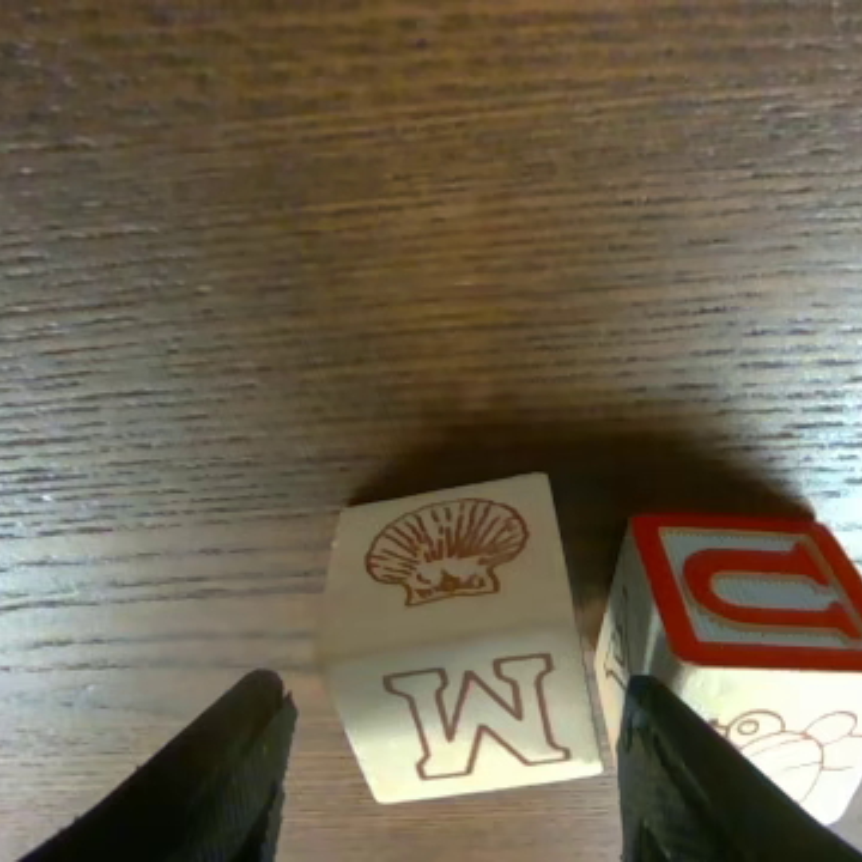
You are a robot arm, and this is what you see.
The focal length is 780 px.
Prompt: will need to grip the cube at (x=446, y=642), how wide is it
Response: 3.0 cm

Prompt: Estimate the distance from the camera to the cube at (x=446, y=642).
Response: 9.1 cm

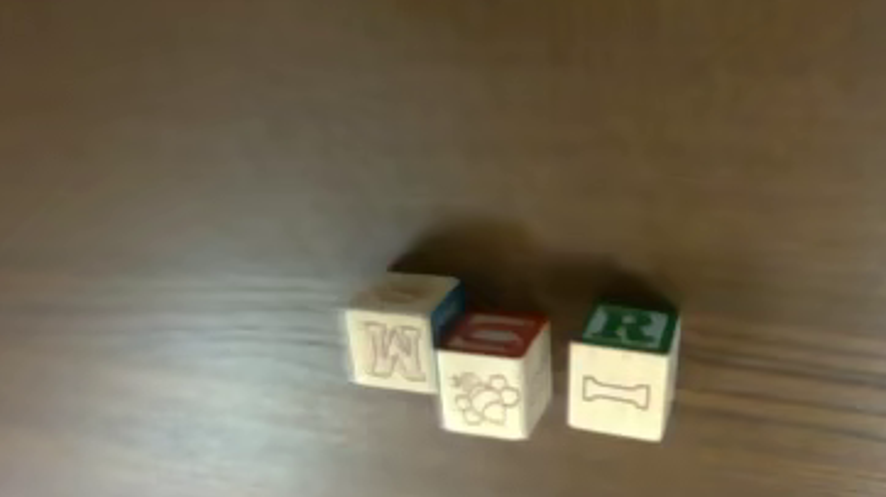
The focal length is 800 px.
Prompt: Estimate the distance from the camera to the red-sided block at (x=485, y=334).
Response: 25.8 cm

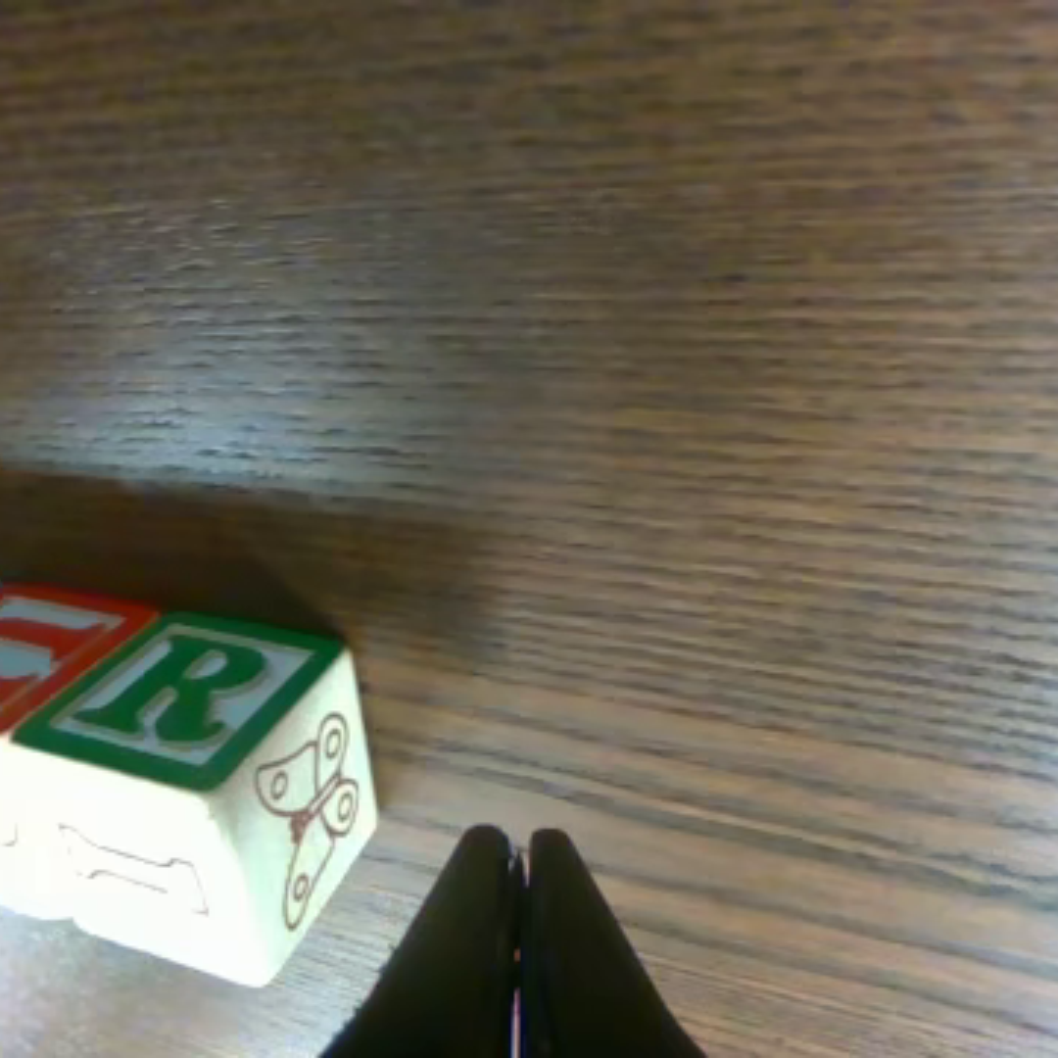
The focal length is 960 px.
Prompt: Estimate the distance from the camera to the cube at (x=189, y=774).
Response: 10.1 cm

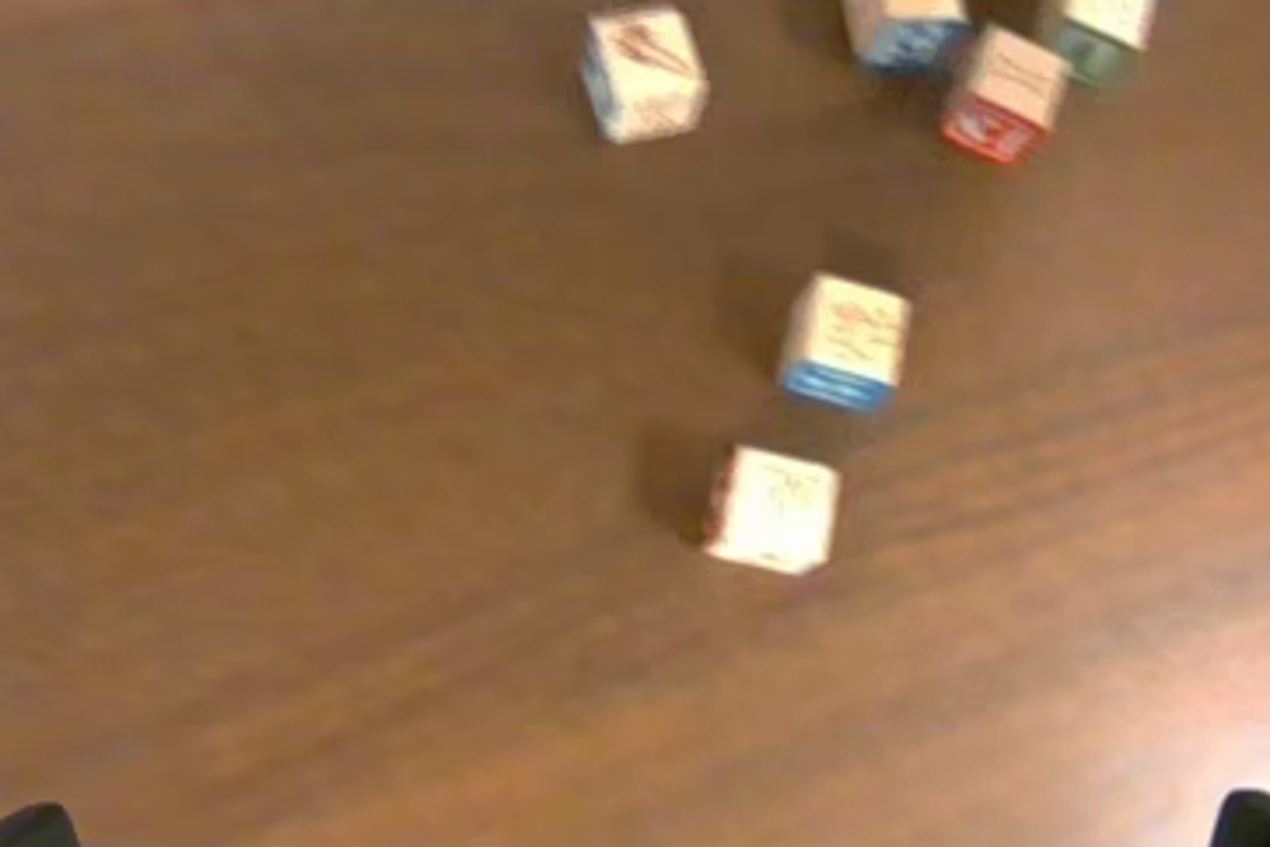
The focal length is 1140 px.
Prompt: Estimate the distance from the camera to the cube at (x=638, y=61).
Response: 37.7 cm

